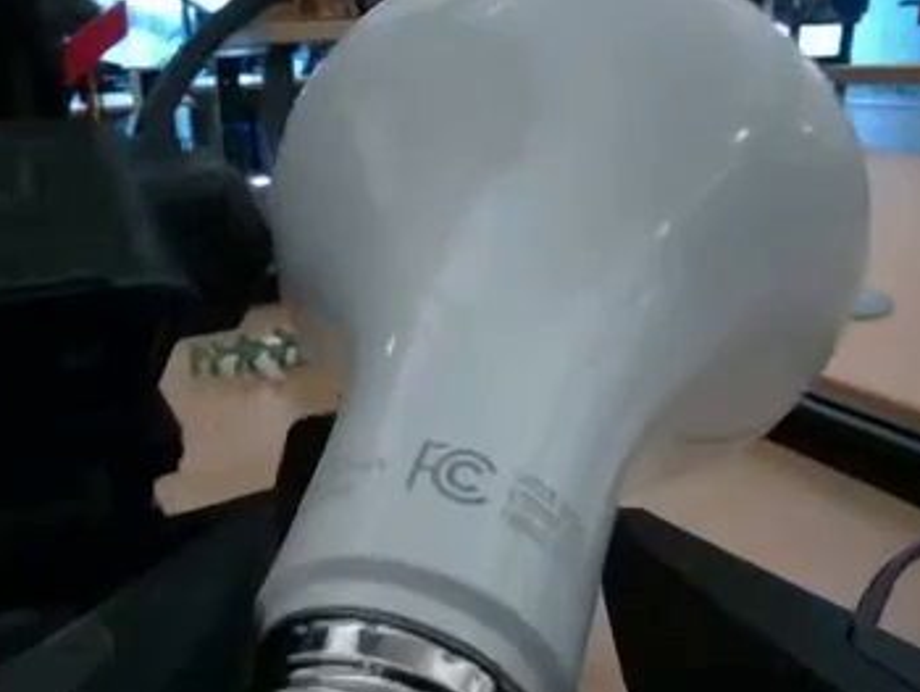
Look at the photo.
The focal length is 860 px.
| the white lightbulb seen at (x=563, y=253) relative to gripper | 1.4 cm right, 3.5 cm up and 0.4 cm forward. |
